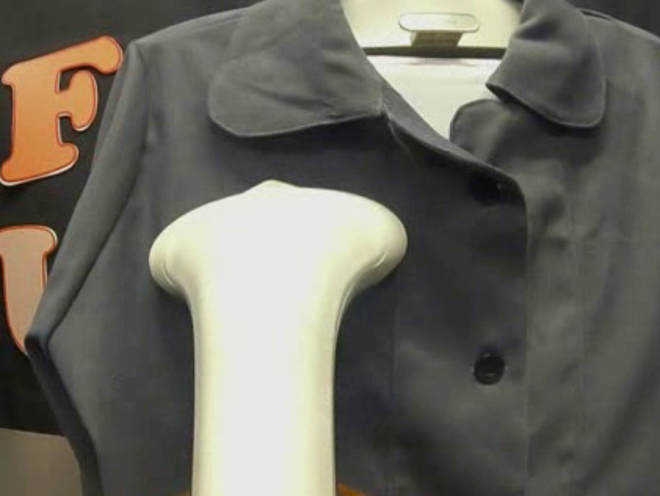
Comparing point (168, 76) and point (105, 485), the smaller distance from the camera belongs to point (105, 485).
Looking through the camera, point (547, 468) is about 0.218 meters away.
The range from the camera to point (547, 408) is 0.224 meters.
Comparing how far point (44, 91) and point (177, 83) are from the camera, the farther is point (44, 91).
Point (420, 379) lies at roughly 0.229 meters from the camera.
